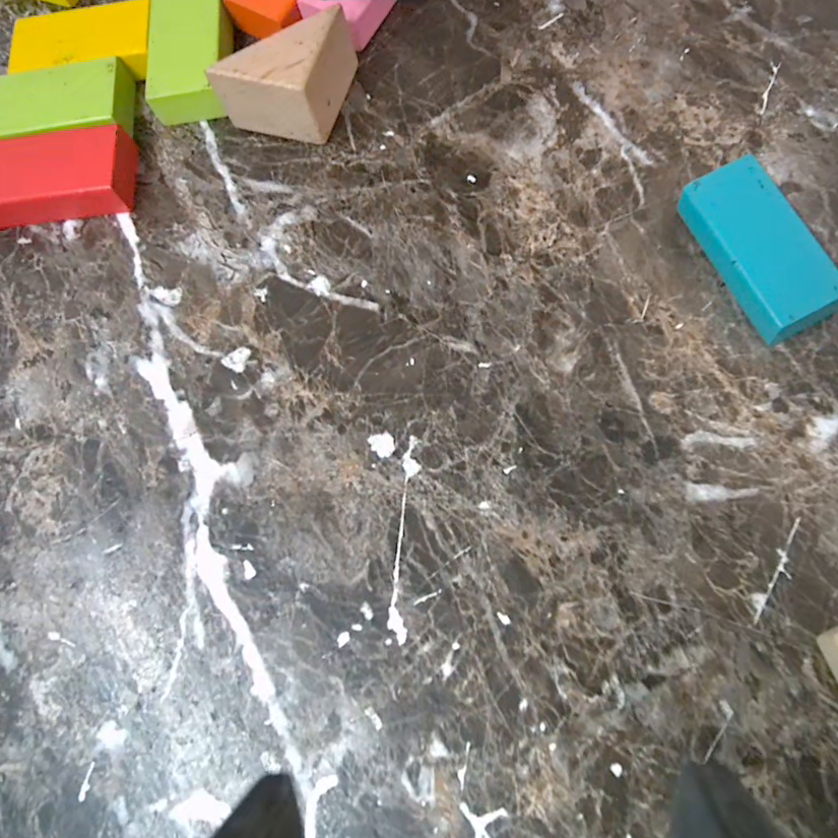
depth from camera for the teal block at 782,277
23.0 centimeters
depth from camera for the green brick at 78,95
27.2 centimeters
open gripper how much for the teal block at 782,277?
3.3 centimeters
